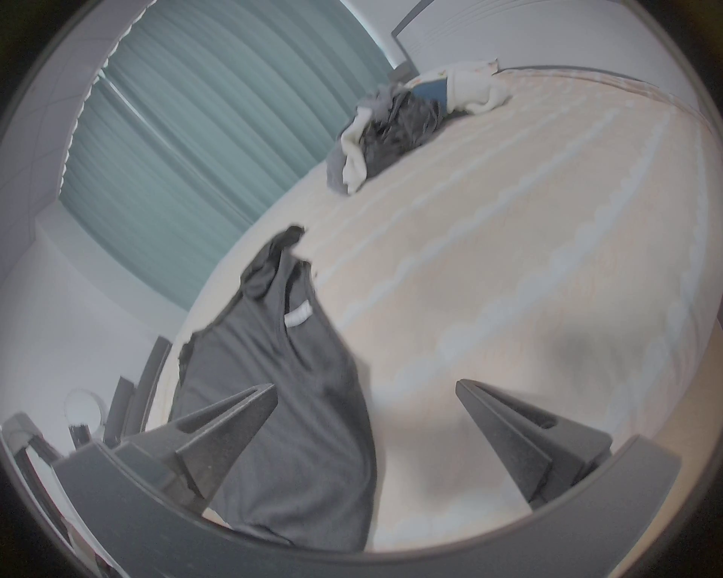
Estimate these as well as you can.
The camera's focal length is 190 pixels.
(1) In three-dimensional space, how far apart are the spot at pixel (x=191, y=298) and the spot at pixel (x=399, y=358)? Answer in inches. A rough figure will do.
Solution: 111 inches.
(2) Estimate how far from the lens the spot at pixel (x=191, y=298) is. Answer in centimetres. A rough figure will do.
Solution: 197 centimetres.
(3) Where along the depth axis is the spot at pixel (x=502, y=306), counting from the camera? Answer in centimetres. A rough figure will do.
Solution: 10 centimetres.
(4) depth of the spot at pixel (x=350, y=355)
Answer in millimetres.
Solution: 137 millimetres.
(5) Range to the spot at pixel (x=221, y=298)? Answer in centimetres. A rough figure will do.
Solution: 53 centimetres.
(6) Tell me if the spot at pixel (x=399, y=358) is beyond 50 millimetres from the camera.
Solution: Yes.
